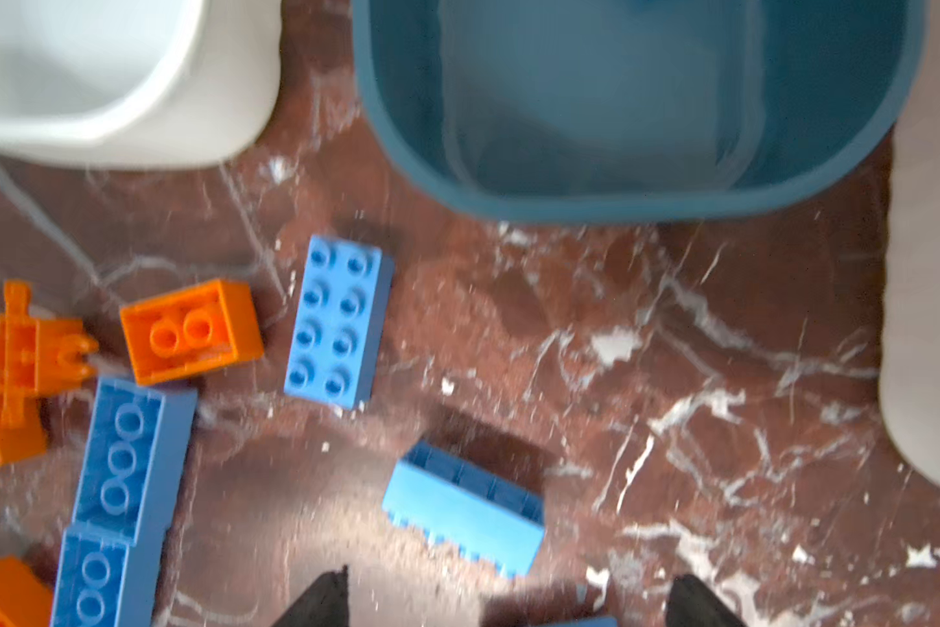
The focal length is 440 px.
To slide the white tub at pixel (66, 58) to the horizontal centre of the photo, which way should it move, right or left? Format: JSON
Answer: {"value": "right"}
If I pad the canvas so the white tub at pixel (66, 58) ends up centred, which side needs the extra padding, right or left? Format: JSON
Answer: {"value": "left"}
